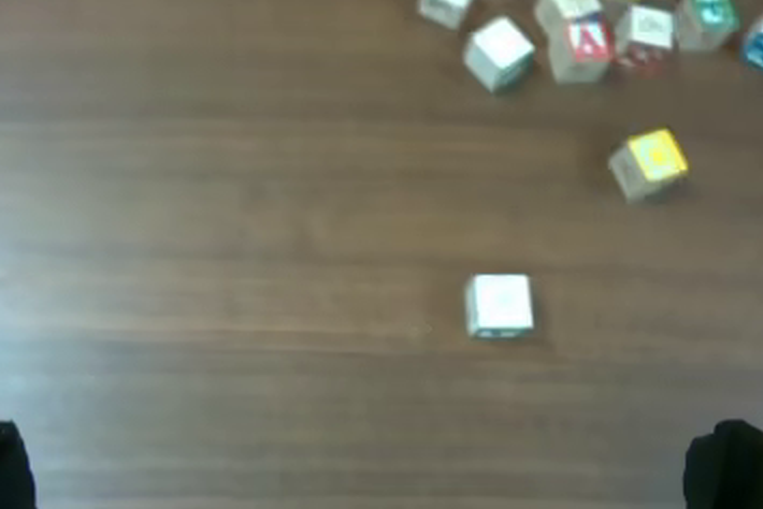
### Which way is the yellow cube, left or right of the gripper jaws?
right

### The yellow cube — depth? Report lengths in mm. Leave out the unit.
439

